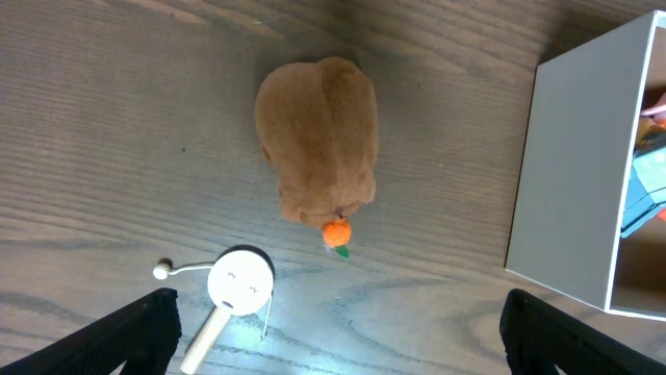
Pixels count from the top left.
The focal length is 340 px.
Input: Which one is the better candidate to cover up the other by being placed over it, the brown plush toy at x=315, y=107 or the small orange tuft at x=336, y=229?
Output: The brown plush toy.
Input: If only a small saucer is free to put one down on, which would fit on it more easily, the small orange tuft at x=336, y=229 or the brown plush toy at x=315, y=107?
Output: The small orange tuft.
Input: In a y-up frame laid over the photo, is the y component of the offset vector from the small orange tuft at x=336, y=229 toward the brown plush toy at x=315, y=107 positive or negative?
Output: Positive.
